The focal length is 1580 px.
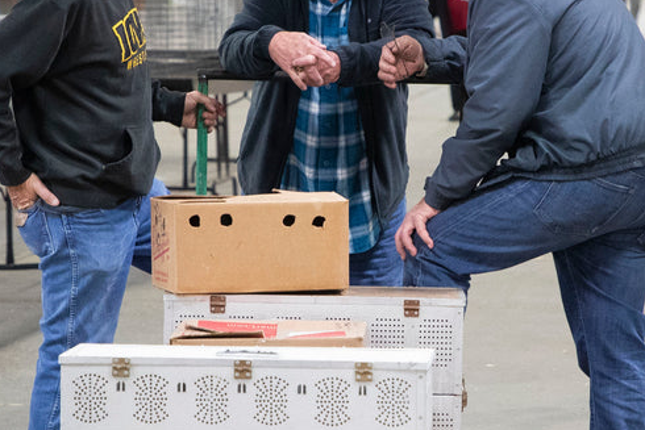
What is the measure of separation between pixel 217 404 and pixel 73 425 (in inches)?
11.2

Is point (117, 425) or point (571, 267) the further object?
point (571, 267)

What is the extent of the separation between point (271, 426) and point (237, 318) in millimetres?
548

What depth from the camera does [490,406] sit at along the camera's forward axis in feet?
17.9

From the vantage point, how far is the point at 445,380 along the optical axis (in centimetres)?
364

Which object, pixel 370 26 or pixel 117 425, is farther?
pixel 370 26

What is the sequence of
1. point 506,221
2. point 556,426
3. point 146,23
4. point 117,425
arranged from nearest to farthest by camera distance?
point 117,425
point 506,221
point 556,426
point 146,23

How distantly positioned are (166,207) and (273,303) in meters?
0.33

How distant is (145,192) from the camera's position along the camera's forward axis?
153 inches

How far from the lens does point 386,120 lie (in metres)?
4.09

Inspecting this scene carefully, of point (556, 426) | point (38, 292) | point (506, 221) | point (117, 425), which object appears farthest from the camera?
point (38, 292)

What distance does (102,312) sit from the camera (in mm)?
3835

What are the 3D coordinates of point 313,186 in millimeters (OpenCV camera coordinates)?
(-22, -75, 4081)

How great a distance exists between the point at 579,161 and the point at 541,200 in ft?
0.41

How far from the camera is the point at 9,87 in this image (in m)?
3.66

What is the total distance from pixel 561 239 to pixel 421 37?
712mm

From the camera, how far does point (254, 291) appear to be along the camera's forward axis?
11.6 ft

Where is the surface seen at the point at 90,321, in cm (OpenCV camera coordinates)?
(-56, 26, 381)

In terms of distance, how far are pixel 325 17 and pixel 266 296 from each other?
0.92 meters

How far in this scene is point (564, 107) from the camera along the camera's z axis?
11.7ft

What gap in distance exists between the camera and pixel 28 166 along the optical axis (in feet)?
12.5

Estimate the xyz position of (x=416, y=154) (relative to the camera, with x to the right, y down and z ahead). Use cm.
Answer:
(71, -46, 1197)

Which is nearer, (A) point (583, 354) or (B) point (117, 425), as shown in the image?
(B) point (117, 425)
